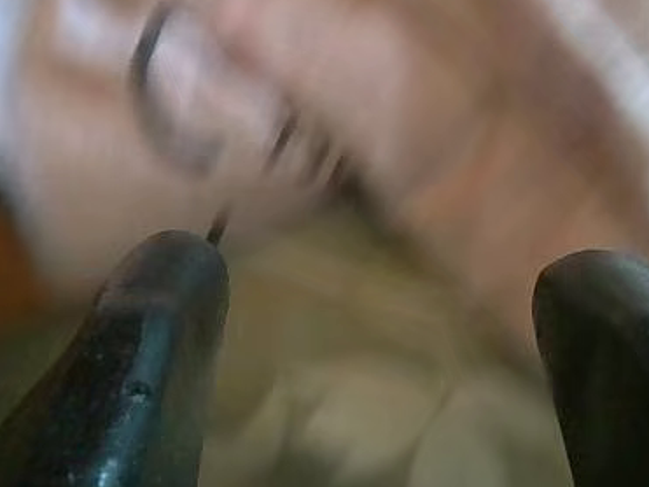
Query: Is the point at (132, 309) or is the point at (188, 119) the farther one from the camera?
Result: The point at (188, 119), by depth.
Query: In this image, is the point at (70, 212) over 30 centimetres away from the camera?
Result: No
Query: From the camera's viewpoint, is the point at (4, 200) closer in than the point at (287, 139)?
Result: Yes
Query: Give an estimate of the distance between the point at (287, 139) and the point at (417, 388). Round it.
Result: Somewhere around 8 centimetres.
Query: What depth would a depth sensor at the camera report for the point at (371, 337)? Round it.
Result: The depth is 21 centimetres.
